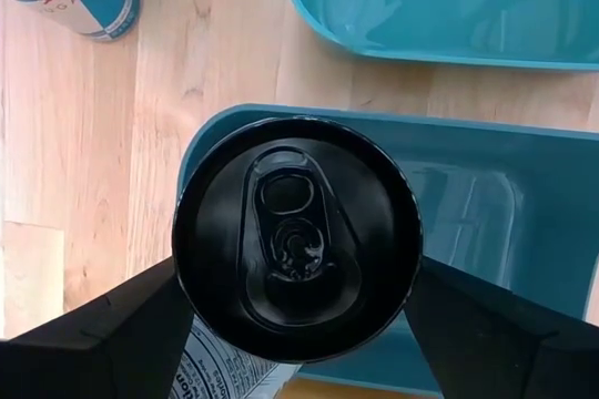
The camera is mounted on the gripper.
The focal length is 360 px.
<question>To move the teal tray at <517, 186> away from the middle of the image, do I slide it left or right?</question>
<answer>right</answer>
<question>Turning the image 90 degrees clockwise, in which half would the teal tray at <517, 186> land, top or bottom?</question>
<answer>bottom</answer>
<question>Measuring x from the photo's centre, increasing to the left, is the silver soda can at <100, 18>'s horizontal error positive or negative?</question>
<answer>positive</answer>
